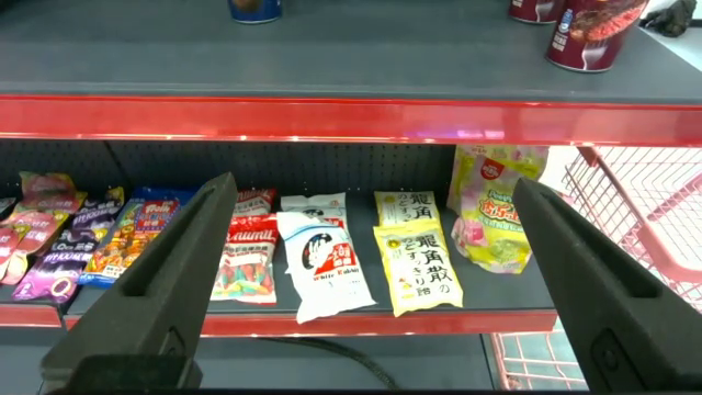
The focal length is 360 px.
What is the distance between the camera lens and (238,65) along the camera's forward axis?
12.90 inches

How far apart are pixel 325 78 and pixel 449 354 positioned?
0.716 metres

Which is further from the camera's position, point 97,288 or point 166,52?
point 97,288

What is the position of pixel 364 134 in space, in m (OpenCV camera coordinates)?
(0.010, -0.058, 0.296)

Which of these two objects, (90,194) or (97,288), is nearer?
(97,288)

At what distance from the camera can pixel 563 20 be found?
1.066ft

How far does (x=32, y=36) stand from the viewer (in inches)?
15.22

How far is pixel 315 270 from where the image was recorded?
55.5 cm

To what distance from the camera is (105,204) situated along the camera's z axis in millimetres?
668

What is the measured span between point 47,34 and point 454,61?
0.431 meters

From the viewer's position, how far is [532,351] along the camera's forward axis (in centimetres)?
81.7

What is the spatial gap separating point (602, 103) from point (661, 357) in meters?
0.288

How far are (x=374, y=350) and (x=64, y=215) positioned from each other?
0.665 m

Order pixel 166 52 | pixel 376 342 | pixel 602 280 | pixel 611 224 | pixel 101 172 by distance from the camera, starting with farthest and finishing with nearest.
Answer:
pixel 376 342
pixel 101 172
pixel 611 224
pixel 166 52
pixel 602 280

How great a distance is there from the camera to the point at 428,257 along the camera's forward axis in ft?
1.916

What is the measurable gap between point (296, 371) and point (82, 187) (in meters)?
0.575

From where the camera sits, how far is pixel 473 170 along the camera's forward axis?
556mm

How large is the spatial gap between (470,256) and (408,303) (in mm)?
143

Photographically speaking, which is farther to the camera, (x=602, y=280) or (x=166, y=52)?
(x=166, y=52)

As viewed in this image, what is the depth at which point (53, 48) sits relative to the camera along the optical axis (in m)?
0.362

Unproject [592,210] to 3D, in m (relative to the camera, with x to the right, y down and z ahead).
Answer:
(0.360, 0.006, 0.543)

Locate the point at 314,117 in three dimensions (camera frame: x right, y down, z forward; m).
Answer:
(-0.030, -0.071, 0.292)

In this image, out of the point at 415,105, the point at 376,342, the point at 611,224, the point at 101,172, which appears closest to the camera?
the point at 415,105
